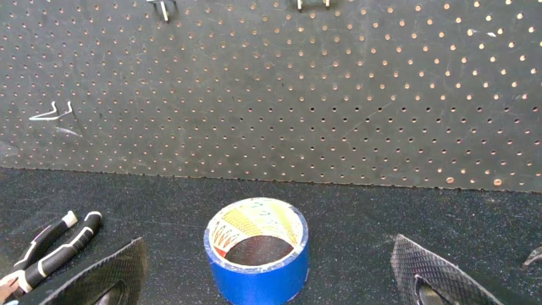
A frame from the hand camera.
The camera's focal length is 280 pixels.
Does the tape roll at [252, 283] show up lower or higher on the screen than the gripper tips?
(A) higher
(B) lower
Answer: B
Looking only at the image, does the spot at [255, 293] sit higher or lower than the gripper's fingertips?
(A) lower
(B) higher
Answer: A
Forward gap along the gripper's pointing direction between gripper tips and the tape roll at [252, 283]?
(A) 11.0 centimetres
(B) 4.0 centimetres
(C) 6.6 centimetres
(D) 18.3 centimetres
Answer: C
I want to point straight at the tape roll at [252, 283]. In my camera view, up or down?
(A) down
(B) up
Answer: A
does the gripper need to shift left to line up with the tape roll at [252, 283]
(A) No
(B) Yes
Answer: B
